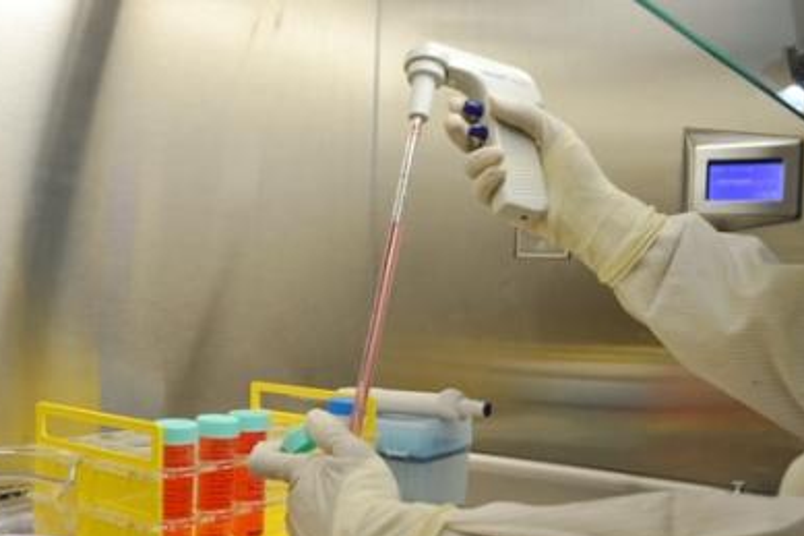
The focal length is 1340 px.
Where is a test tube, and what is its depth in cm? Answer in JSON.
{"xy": [178, 489], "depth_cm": 98.5}
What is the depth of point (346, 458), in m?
0.909
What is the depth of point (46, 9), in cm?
111.6
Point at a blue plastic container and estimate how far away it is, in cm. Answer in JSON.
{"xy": [426, 456], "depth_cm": 113.5}
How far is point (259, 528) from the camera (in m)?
1.071
